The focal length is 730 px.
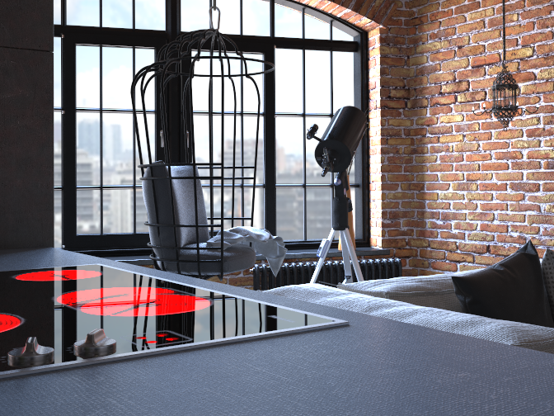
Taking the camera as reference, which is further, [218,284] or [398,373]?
[218,284]

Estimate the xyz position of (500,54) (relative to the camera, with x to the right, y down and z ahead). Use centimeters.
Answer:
(143, -98, 461)

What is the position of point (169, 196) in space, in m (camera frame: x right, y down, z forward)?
(-0.48, -0.05, 3.29)

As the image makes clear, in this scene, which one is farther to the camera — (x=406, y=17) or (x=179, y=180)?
(x=406, y=17)

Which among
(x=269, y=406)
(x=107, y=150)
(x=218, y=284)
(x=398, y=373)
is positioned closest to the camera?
(x=269, y=406)

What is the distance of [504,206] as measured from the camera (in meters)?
4.62

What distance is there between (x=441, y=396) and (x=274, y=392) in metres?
0.12

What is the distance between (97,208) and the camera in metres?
41.5

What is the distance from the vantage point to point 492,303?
2350mm

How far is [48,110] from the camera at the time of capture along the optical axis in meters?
1.88

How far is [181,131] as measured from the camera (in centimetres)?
507

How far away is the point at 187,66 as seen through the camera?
16.6 feet

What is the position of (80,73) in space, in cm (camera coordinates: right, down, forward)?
(-1105, -759, 4105)

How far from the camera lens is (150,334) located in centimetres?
77

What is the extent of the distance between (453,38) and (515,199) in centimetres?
120

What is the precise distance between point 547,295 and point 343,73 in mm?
40917

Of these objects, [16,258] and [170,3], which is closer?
[16,258]

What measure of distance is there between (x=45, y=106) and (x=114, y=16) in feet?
137

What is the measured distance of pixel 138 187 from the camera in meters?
5.01

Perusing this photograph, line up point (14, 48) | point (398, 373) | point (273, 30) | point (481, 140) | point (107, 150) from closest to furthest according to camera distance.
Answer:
point (398, 373) < point (14, 48) < point (481, 140) < point (273, 30) < point (107, 150)

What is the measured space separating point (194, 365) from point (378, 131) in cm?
472

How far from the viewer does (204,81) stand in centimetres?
4244

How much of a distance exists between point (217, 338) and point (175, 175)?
2.75m
